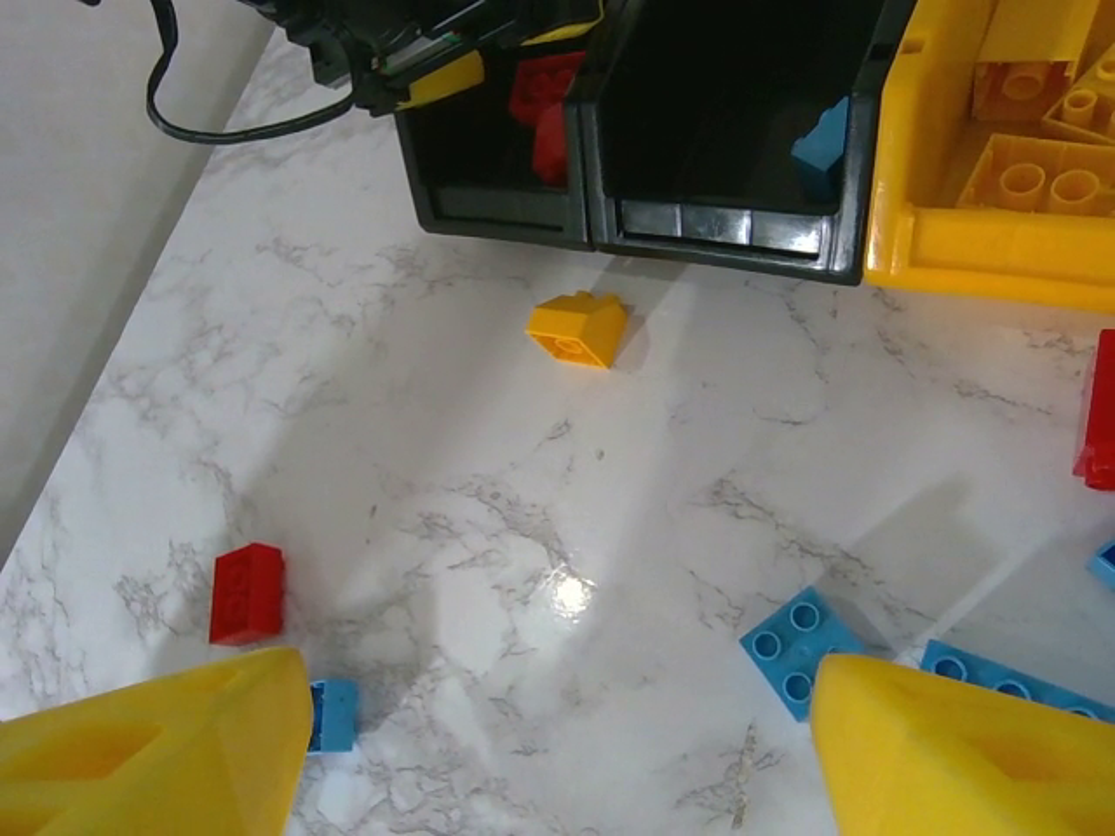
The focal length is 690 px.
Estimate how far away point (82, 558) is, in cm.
48.9
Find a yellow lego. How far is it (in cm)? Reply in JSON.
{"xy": [579, 328], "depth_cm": 30.4}
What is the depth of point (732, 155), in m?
0.331
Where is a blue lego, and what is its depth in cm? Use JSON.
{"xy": [823, 134], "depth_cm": 27.6}
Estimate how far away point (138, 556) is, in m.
0.457
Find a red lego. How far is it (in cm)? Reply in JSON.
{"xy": [246, 594], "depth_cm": 36.2}
